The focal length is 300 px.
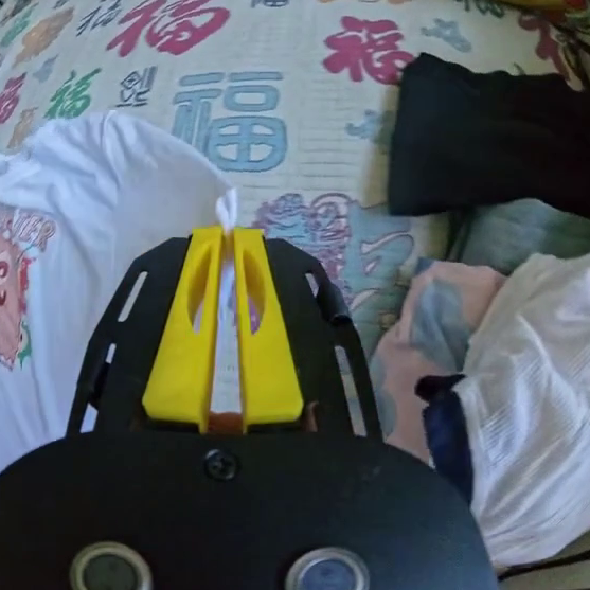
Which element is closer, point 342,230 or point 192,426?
point 192,426

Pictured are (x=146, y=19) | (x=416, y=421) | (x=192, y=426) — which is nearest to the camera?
(x=192, y=426)

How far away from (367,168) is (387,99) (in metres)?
0.083

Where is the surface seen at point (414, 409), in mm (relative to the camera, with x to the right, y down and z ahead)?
(85, 81, 201)

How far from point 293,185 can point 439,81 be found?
17.5 cm

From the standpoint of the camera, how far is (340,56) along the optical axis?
25.2 centimetres

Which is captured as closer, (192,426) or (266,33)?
(192,426)

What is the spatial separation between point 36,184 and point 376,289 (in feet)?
1.293

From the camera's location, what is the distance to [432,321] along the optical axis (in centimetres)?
19.9

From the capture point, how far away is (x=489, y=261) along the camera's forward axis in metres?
0.200

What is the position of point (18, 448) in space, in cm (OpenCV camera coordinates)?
(-33.5, 22.6, 25.5)

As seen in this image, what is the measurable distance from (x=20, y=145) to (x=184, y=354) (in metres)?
0.450

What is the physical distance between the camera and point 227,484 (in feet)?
0.156

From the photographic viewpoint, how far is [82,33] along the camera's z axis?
270 mm

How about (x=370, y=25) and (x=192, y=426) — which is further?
(x=370, y=25)

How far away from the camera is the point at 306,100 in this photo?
25.0 cm

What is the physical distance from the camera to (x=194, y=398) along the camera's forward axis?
0.207 feet

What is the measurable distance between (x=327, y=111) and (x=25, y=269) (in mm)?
378

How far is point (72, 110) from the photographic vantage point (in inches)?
10.15

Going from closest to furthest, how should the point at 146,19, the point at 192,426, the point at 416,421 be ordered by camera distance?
the point at 192,426 → the point at 416,421 → the point at 146,19

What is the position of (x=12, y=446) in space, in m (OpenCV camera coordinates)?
(-0.350, 0.229, 0.256)

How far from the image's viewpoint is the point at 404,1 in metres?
0.254

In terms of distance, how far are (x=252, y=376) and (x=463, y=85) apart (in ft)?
1.006
